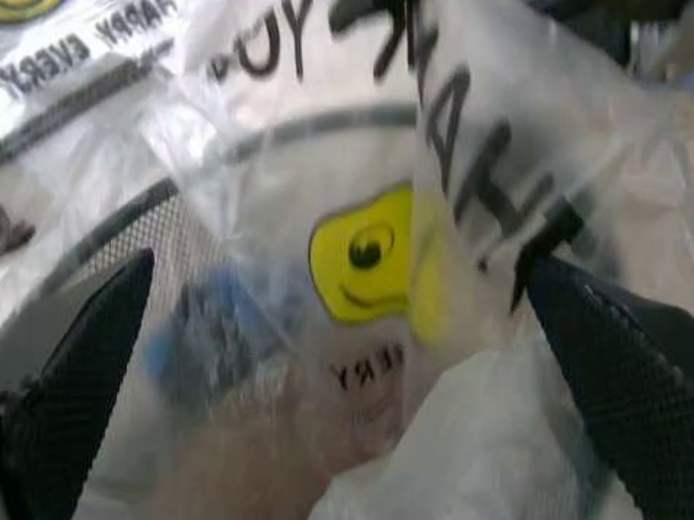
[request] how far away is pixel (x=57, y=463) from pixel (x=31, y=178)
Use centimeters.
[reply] 30.1 cm
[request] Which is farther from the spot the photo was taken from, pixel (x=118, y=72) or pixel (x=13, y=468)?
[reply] pixel (x=118, y=72)
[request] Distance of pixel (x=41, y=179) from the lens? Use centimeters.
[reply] 32.3 cm
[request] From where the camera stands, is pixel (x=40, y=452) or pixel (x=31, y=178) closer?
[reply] pixel (x=40, y=452)
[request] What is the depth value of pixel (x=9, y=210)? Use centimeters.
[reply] 31.4 cm
